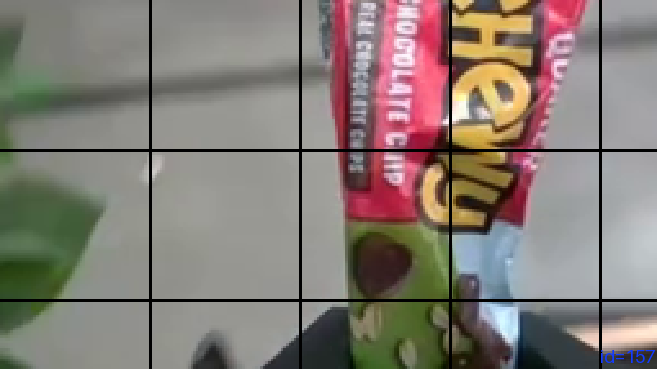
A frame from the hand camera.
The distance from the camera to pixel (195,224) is 1.72 m.
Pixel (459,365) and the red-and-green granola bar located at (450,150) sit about 0.03 m from each other.
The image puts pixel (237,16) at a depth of 2.16 m.
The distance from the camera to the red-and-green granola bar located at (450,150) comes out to 0.09 m.
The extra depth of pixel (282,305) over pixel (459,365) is 1.48 m.
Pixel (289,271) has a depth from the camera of 1.62 m.
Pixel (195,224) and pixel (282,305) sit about 0.31 m from each other.
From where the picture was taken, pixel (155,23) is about 2.16 m away.
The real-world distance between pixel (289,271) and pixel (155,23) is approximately 0.95 m.
